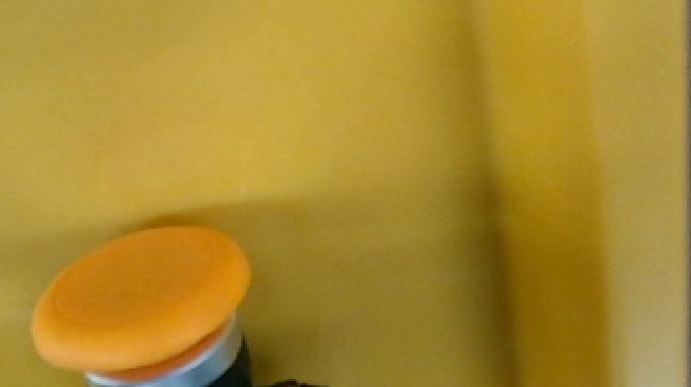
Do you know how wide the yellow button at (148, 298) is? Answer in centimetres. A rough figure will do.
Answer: about 4 cm
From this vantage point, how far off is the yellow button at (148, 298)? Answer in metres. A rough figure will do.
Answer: about 0.13 m
